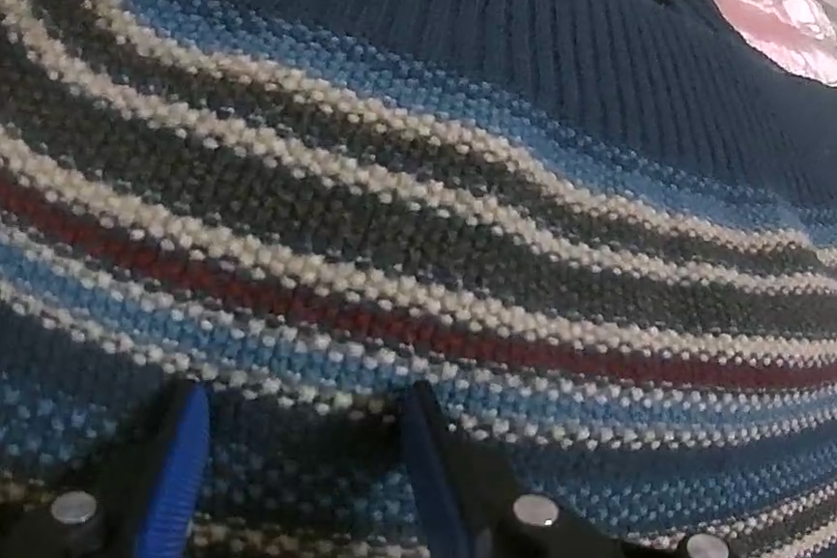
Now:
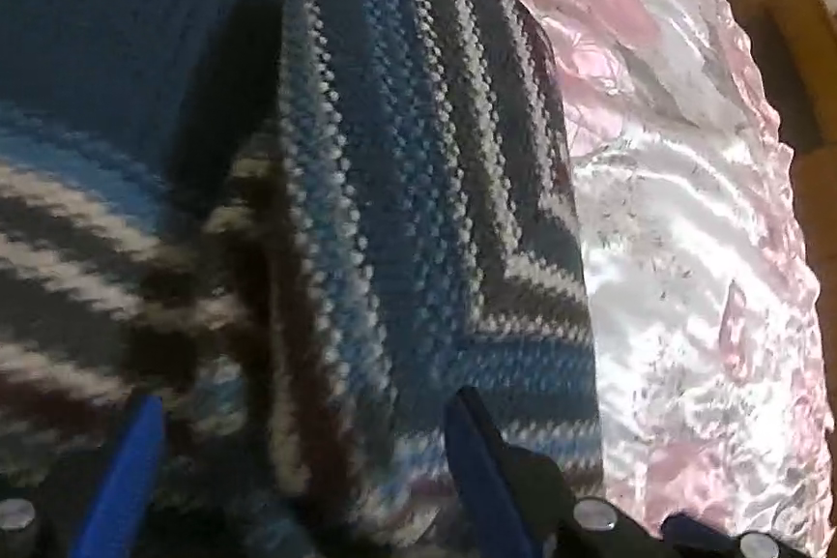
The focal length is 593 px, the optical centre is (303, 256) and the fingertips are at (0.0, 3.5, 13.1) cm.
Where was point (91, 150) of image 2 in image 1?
[499, 99]
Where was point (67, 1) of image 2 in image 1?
out of view
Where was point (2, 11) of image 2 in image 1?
out of view
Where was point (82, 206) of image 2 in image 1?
[509, 151]
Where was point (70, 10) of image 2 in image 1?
out of view
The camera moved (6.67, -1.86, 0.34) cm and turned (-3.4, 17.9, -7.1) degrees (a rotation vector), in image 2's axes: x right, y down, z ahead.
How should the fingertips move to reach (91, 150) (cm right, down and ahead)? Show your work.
Match in image 1: (499, 99)
Lens distortion: too large to triangulate
Depth ≈ 15.1 cm
Right of the camera ≈ -5.7 cm
Down from the camera ≈ -2.9 cm
Offset = (right, down, depth) − fingertips = (-5.7, -2.9, 15.1) − (0.0, 3.5, 13.1) = (-5.7, -6.4, 2.0) cm
Is that point where the fingertips would close? no
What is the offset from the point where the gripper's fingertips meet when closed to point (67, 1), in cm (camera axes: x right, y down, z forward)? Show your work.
Match in image 1: out of view, so can't triangulate
Depth ≈ 16.0 cm
Right of the camera ≈ -7.3 cm
Down from the camera ≈ -7.9 cm
Offset = (right, down, depth) − fingertips = (-7.3, -7.9, 16.0) − (0.0, 3.5, 13.1) = (-7.3, -11.4, 2.9) cm
Is that point where the fingertips would close? no
